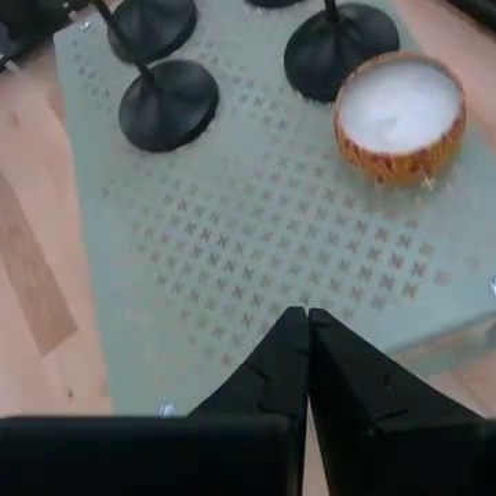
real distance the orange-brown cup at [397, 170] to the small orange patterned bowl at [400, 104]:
3.4 centimetres
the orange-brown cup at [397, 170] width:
5.9 centimetres
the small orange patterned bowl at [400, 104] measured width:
5.9 centimetres
